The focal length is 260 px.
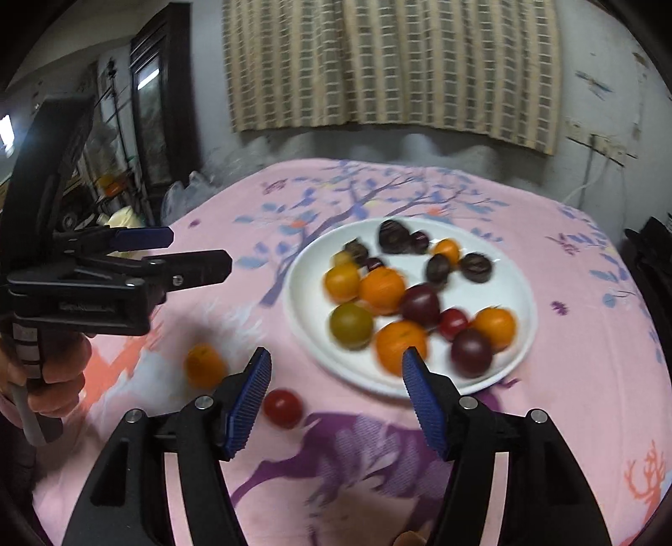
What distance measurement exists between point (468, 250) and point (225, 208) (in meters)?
0.446

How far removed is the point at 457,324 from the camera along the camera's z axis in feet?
0.656

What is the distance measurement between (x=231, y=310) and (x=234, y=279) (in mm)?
55

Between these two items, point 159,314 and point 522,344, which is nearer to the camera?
point 522,344

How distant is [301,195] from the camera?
1.591 ft

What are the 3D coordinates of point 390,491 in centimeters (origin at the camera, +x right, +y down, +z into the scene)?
(3.6, 13.9, 13.2)

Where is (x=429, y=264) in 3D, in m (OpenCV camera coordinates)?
(0.099, -0.023, 0.267)

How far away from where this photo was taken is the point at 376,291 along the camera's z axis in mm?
232

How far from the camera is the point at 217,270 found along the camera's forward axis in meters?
0.128

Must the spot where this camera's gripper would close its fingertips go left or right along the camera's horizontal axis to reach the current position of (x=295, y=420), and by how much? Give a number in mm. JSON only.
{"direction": "left", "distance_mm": 32}

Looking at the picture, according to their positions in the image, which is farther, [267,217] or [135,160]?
[135,160]

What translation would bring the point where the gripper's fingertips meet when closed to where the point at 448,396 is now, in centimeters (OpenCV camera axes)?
(3.8, 0.2, -5.0)

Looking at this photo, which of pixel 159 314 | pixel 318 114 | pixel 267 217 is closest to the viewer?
pixel 159 314

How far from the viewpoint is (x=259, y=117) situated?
94.0cm

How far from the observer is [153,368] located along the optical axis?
0.212 metres

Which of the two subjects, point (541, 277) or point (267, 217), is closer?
point (541, 277)

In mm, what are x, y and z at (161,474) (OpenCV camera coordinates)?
(-57, 61, 52)

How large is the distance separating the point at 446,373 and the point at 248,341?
0.184m

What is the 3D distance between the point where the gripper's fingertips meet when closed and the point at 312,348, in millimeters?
64

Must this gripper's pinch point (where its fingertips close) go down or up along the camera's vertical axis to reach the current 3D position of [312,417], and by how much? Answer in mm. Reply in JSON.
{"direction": "down", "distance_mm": 64}

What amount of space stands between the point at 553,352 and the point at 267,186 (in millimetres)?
597

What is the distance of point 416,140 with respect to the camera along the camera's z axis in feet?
2.880

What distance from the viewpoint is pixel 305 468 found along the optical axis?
5.91 inches

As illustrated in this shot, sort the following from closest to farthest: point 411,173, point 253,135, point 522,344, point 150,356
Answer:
point 522,344 < point 150,356 < point 411,173 < point 253,135

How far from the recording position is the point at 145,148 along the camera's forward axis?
1.197 meters

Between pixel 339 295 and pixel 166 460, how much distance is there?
224 millimetres

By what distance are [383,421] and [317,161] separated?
653 mm
